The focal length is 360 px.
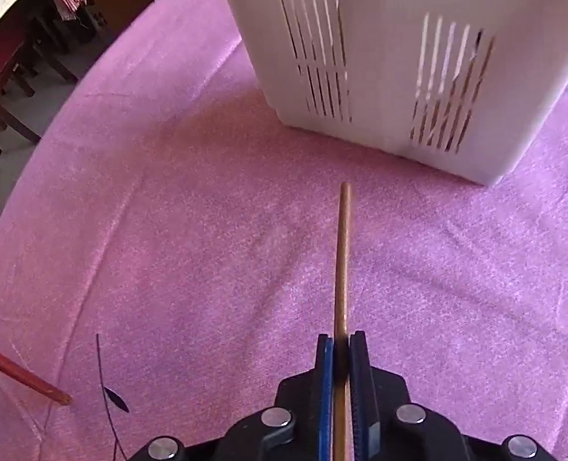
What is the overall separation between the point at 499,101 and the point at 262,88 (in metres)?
0.12

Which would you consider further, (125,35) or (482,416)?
(125,35)

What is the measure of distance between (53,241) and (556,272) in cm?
31.0

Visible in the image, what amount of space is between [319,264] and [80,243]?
15.7 cm

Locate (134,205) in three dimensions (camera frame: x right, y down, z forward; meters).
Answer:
(-0.093, -0.016, 0.210)

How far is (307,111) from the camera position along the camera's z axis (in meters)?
0.18

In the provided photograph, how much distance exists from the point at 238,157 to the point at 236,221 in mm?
41

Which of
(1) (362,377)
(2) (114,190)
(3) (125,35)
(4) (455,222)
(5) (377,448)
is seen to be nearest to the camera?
(5) (377,448)

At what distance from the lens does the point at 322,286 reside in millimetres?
166

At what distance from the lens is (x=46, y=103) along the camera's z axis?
5.178 feet

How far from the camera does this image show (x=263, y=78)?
0.556ft

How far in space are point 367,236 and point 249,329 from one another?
72 millimetres

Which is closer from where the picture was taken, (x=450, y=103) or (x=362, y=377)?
(x=362, y=377)

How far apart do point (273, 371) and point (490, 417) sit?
0.335 ft

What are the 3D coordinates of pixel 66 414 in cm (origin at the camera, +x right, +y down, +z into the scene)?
(-13.8, 10.6, 17.0)

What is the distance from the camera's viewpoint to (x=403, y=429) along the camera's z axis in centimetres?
6.9

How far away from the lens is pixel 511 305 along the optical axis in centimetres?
14.0

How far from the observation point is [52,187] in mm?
240

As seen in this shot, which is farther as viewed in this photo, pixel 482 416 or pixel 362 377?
pixel 482 416

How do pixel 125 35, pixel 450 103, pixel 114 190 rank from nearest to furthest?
pixel 450 103 < pixel 114 190 < pixel 125 35

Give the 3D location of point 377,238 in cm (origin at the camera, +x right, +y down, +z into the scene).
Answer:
(4.4, 0.3, 16.8)

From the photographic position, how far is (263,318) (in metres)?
0.17

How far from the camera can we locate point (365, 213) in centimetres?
17.4
